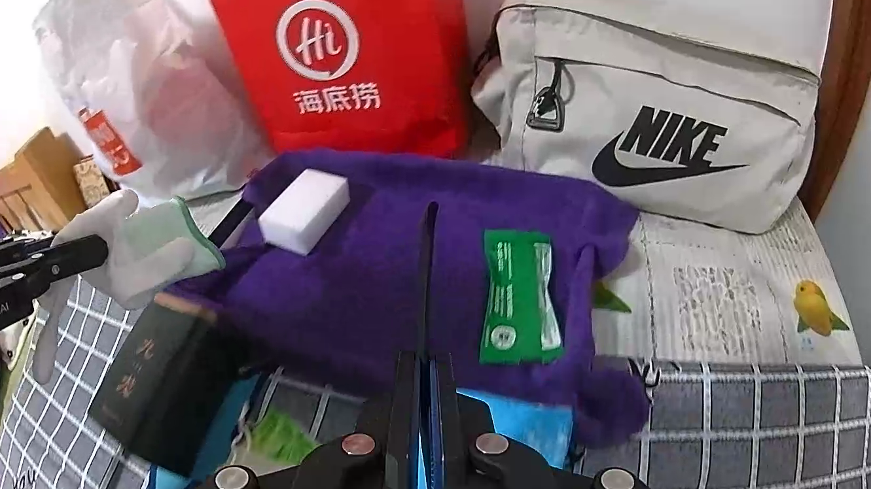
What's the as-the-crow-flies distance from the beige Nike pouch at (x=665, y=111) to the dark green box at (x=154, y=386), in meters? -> I get 0.430 meters.
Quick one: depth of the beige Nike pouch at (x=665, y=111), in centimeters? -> Depth: 26.8 centimeters.
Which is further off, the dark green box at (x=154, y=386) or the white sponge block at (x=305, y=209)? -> The more distant is the white sponge block.
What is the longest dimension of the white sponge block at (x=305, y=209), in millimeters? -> It's about 89 millimeters long.
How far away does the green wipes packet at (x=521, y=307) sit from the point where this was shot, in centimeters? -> Its depth is about 27.8 centimeters.
